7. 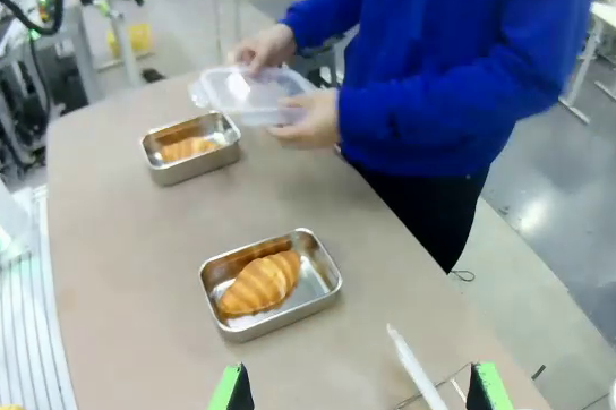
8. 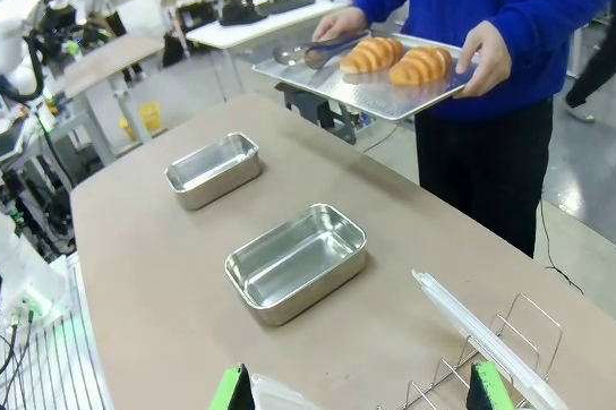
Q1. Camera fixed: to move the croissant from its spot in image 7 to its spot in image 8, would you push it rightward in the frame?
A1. yes

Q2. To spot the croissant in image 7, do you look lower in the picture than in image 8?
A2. yes

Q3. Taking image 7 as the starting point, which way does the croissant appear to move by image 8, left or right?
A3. right

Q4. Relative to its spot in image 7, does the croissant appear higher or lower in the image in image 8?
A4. higher

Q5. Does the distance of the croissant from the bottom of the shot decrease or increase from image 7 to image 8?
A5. increase

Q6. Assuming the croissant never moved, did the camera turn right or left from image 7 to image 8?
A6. left

